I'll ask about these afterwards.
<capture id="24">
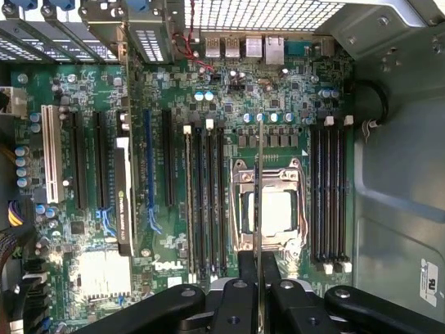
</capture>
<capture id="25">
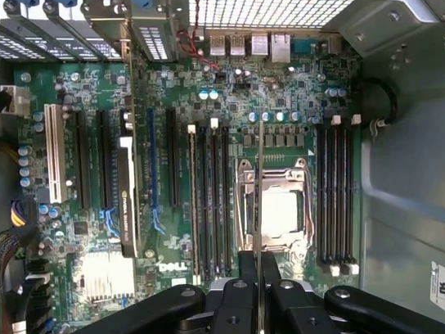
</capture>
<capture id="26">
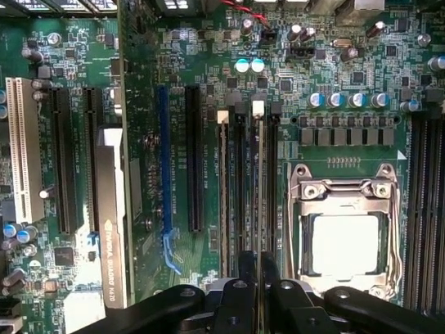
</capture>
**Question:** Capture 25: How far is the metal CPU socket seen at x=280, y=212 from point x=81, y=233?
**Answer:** about 18.8 cm

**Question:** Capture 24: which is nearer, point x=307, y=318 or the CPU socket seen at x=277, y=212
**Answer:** point x=307, y=318

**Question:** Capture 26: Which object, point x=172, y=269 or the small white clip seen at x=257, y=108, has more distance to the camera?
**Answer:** point x=172, y=269

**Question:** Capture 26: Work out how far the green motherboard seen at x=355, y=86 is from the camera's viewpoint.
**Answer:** about 20.0 cm

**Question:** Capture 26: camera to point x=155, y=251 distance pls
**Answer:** about 17.6 cm

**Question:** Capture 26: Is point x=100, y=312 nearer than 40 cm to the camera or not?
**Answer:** yes

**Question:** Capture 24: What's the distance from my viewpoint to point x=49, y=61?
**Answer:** about 28.4 cm

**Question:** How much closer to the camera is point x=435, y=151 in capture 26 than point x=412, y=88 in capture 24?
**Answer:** 3.6 cm

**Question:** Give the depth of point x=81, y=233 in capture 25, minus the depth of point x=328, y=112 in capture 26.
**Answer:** 10.0 cm

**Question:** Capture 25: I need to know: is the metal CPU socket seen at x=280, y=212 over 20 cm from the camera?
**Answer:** yes

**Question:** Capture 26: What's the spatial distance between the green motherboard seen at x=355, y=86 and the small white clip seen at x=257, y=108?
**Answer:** about 6.9 cm

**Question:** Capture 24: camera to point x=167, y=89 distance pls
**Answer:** about 30.3 cm

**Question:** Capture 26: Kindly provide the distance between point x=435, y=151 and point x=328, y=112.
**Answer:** about 7.3 cm

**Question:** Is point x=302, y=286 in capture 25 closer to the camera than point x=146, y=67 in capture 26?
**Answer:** yes

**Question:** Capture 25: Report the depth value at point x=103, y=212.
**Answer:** about 29.3 cm

